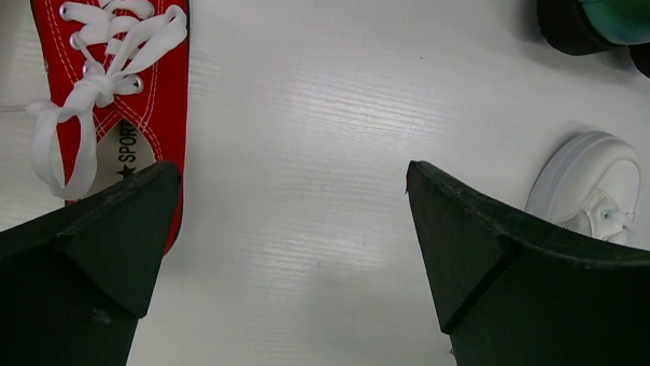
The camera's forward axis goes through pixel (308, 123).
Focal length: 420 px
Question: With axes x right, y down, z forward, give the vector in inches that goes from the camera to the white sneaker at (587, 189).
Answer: (8.6, 2.1, 12.9)

